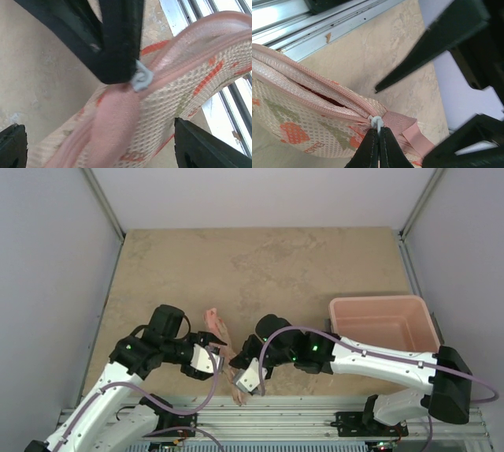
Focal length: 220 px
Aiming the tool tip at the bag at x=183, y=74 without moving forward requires 1.4 inches right and 1.0 inches up.
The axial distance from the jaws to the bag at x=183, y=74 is 0.4 inches.
